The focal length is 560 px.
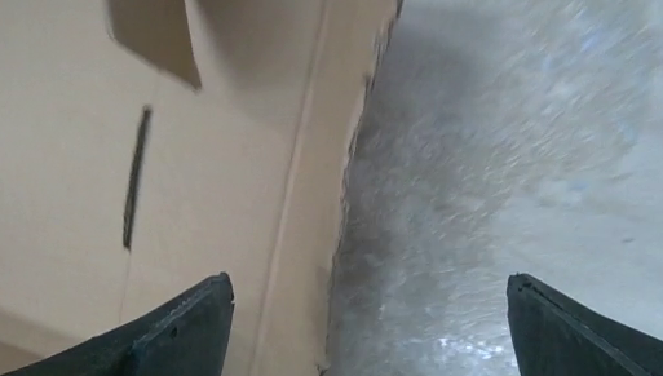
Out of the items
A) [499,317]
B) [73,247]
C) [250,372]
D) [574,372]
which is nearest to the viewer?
[574,372]

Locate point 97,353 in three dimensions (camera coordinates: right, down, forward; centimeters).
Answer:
(-3.5, 2.4, 8.7)

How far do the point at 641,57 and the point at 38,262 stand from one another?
0.257 metres

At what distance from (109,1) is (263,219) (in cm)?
9.5

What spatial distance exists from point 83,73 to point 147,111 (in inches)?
1.29

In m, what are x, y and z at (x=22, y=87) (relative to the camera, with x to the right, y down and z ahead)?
(-0.131, -0.043, 0.247)

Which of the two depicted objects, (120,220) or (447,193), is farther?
(120,220)

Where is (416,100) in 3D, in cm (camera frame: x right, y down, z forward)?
(3.2, -3.2, 20.3)

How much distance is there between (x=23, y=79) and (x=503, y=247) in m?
0.210

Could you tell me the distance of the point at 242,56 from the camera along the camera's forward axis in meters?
0.215

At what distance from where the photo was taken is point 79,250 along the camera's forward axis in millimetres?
250

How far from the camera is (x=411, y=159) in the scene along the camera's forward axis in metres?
0.207

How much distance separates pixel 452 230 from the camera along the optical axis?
0.206 metres

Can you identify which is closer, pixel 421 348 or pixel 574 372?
pixel 574 372

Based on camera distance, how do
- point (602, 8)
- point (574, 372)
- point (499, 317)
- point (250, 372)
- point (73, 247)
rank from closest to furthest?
point (574, 372), point (602, 8), point (499, 317), point (250, 372), point (73, 247)

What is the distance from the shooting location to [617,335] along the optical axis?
0.088 metres

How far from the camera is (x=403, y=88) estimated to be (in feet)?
0.669

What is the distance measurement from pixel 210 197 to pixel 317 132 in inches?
2.12

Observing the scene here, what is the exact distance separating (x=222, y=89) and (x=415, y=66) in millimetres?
75

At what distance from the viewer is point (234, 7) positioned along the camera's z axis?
215 millimetres

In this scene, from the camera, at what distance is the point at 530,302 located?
116mm

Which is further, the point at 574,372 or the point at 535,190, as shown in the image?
the point at 535,190

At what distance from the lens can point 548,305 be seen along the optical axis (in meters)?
0.106
